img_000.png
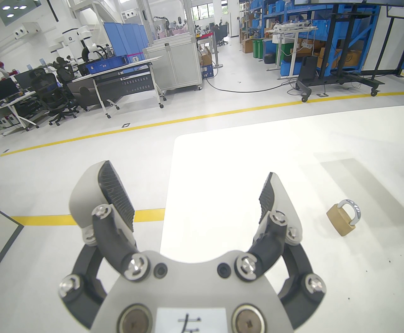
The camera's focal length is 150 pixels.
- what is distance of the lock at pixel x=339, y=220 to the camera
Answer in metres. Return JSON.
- {"answer_m": 0.24}
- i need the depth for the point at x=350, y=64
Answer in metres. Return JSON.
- {"answer_m": 2.07}
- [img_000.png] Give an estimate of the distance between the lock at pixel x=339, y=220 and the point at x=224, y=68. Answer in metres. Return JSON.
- {"answer_m": 4.62}
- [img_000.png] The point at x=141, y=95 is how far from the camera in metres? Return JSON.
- {"answer_m": 3.51}
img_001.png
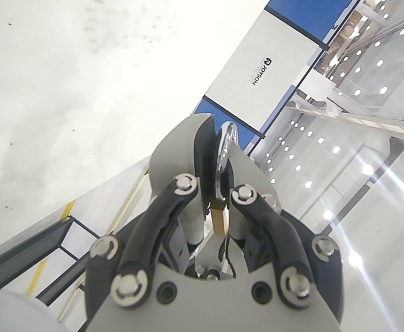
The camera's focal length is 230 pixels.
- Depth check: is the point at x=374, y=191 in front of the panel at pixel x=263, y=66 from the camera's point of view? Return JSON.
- {"answer": false}
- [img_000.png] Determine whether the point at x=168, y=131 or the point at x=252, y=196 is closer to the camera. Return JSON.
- {"answer": "point at x=252, y=196"}
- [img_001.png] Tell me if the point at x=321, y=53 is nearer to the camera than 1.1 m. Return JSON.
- {"answer": false}
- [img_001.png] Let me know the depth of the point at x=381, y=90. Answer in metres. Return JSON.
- {"answer_m": 7.29}
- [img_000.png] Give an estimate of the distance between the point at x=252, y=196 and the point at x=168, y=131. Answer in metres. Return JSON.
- {"answer_m": 1.88}
